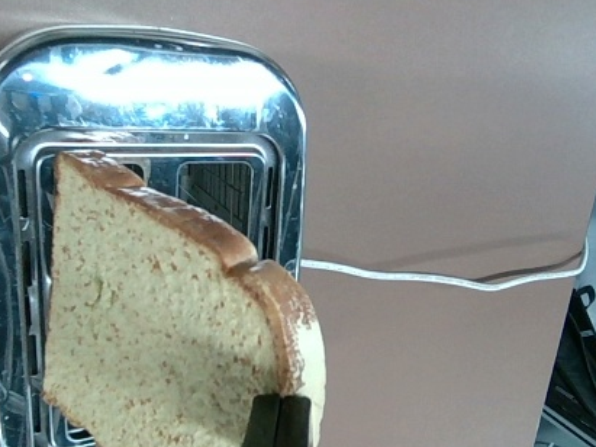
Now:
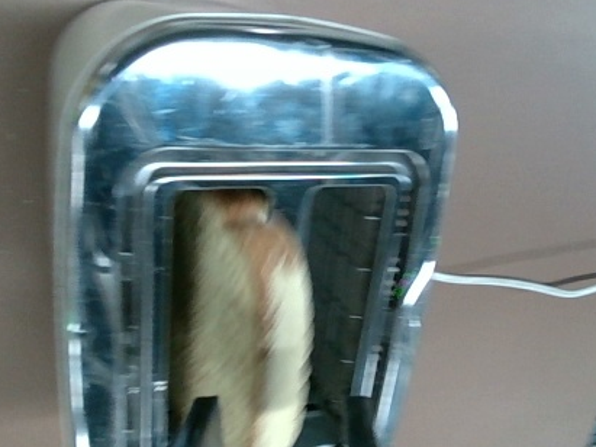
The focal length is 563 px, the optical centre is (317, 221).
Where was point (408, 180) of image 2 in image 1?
[269, 159]
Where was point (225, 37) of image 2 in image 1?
[96, 42]
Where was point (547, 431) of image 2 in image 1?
[489, 426]
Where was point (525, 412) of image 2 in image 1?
[465, 406]
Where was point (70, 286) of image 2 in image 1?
out of view
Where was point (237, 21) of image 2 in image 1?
[108, 31]
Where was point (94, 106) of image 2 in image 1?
out of view
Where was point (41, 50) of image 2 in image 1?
out of view
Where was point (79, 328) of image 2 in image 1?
out of view
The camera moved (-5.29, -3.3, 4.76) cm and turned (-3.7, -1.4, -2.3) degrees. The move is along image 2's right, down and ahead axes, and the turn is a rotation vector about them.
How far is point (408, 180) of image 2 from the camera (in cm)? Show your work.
Match in image 1: (269, 159)
Lens distortion: small
Without the rotation = (269, 159) rotated by (3.7, 1.4, 2.3) degrees = (286, 120)
Parallax in x = 286 - 408 = -122 px
Pixels from centre = 286 - 317 = -31 px
Depth = (focal length * move right - pixels from centre * move ahead) / parallax = (563 * (-5.29) - (-31) * 4.76) / (-122) = (-2978.27 - (-147.56)) / (-122) = -2830.71 / (-122) = 23.2 cm
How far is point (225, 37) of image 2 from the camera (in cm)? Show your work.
Match in image 1: (96, 42)
Lens distortion: small
Without the rotation = (96, 42) rotated by (3.7, 1.4, 2.3) degrees = (115, -6)
Parallax in x = 115 - 225 = -110 px
Pixels from centre = 115 - 317 = -202 px
Depth = (focal length * move right - pixels from centre * move ahead) / parallax = (563 * (-5.29) - (-202) * 4.76) / (-110) = (-2978.27 - (-961.52)) / (-110) = -2016.75 / (-110) = 18.3 cm
